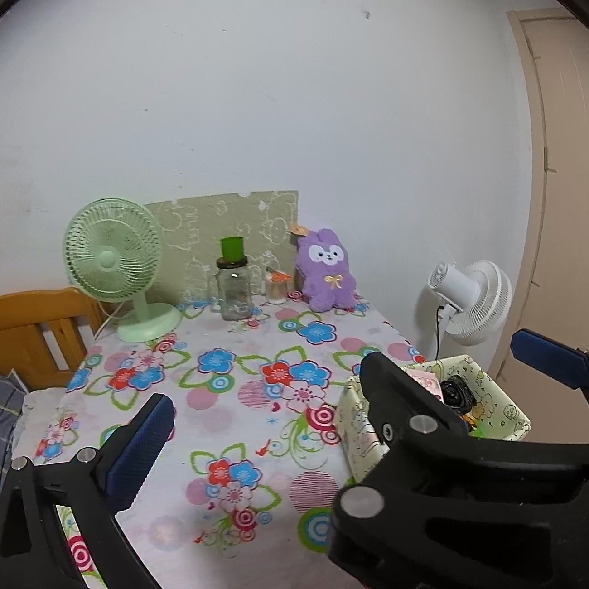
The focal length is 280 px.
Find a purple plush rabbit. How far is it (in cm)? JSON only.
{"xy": [321, 263], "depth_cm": 66.8}
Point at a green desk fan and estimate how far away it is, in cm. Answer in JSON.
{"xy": [112, 242], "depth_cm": 42.1}
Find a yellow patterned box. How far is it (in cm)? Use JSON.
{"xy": [500, 420], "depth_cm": 25.5}
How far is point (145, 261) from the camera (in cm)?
47.5
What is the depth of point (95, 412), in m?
0.37
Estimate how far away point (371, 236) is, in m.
0.78
